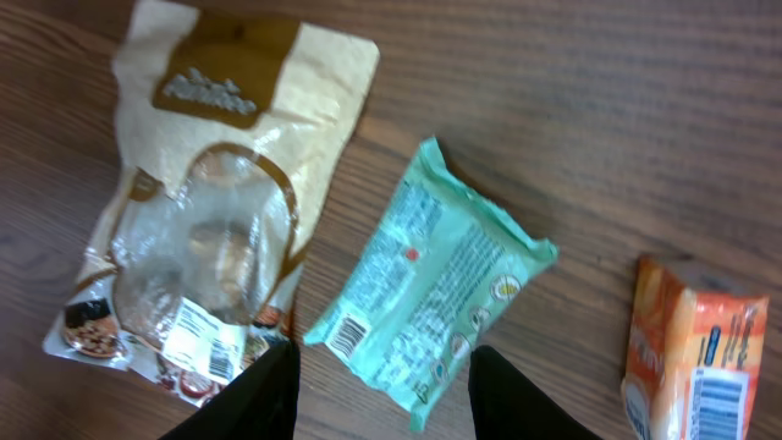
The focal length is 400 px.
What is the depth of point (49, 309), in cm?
29.8
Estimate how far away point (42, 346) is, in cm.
30.6
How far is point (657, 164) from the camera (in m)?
0.173
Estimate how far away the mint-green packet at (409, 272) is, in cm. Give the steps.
Real span: about 6.6 cm
Opposite edges: (369, 241), (483, 331)
Apparent span = sqrt((483 - 369)^2 + (331 - 241)^2) = 145 px
Distance = focal length * real span / apparent span = 400 * 6.6 / 145 = 18.2 cm
